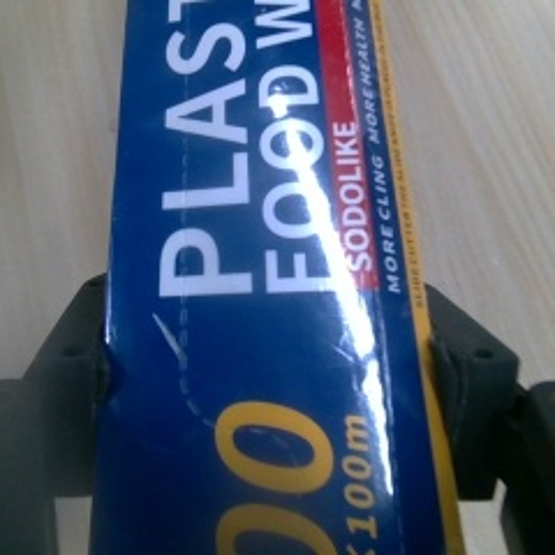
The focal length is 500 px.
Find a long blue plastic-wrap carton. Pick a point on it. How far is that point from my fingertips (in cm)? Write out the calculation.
Where the fingertips would meet: at (246, 315), depth: about 11.2 cm
Long blue plastic-wrap carton: at (274, 456), depth: about 6.9 cm
Ahead = object depth - fingertip depth = 6.9 - 11.2 = -4.3 cm
Right of the fingertips: about 0.0 cm
Down from the fingertips: about 1.6 cm
Total distance = sqrt(ahead^2 + right^2 + down^2) = sqrt((-4.3)^2 + 0.0^2 + 1.6^2) = 4.6 cm
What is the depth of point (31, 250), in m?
0.195
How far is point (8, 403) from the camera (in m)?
0.066
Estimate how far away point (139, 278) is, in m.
0.081
